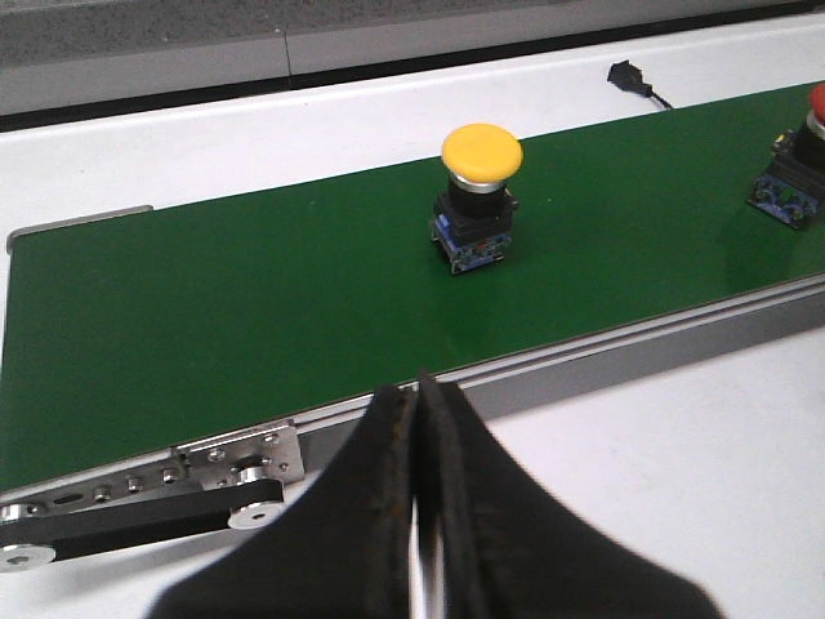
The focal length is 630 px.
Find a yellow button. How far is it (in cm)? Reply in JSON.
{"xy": [482, 154], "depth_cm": 28.6}
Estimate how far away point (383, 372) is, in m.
0.31
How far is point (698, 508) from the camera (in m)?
0.34
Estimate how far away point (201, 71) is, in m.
0.52
